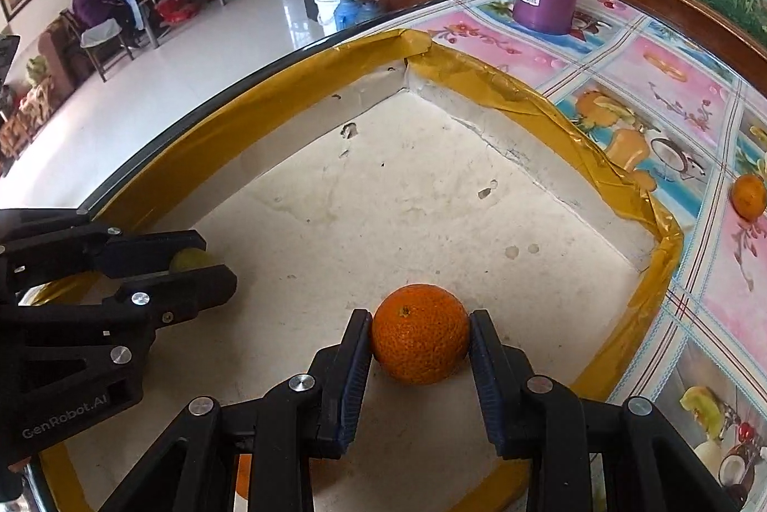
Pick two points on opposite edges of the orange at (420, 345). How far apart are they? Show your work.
Real span ≈ 3.3 cm
Endpoints: (420, 284), (420, 384)
Span in the image = 384 − 284 = 100 px
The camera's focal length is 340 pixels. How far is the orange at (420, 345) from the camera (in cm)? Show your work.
Distance = focal length × real span ÷ span in the image = 340 × 3.3 ÷ 100 = 11.2 cm
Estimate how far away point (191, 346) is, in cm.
12.7
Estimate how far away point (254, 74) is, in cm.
23.5
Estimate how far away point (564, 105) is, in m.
0.209
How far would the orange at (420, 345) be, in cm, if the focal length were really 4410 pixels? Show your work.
Distance = focal length × real span ÷ span in the image = 4410 × 3.3 ÷ 100 = 145.5 cm
